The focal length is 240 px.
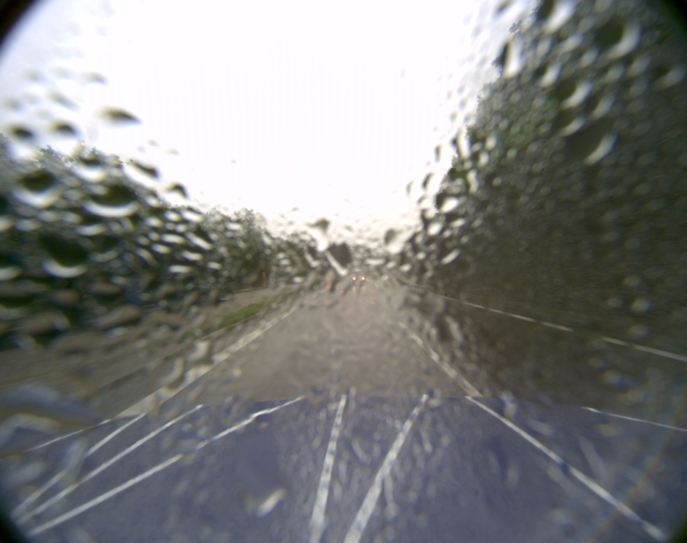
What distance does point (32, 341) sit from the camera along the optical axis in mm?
5999

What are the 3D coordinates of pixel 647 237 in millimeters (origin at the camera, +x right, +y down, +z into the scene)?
(7684, -931, 6129)

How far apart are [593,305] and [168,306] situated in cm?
1528

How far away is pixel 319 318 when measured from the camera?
8.82 meters

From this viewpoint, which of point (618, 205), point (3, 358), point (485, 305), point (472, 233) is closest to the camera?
point (3, 358)

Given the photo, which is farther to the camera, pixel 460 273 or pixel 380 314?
pixel 460 273

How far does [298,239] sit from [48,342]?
245ft

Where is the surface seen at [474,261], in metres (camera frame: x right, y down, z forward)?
(8.05, -0.76, 14.96)

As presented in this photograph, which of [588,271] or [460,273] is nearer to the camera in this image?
[588,271]

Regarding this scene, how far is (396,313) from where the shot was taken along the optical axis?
9.61 metres

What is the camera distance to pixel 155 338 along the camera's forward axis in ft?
22.1

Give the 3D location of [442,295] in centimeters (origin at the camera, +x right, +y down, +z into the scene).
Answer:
(660, 144, 1626)

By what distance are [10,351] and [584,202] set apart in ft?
56.3

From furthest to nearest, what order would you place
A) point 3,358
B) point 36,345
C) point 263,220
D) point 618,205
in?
point 263,220 > point 618,205 > point 36,345 > point 3,358

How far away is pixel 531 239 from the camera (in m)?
10.3

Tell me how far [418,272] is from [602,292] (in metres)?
23.3

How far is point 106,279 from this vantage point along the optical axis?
7.90m

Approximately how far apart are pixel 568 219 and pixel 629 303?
3.81 metres

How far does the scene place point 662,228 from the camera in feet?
19.4

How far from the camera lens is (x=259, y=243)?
39.1 m

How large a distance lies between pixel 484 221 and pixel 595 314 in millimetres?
9246

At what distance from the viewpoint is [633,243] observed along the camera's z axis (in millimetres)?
6374

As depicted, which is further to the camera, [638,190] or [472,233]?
[472,233]
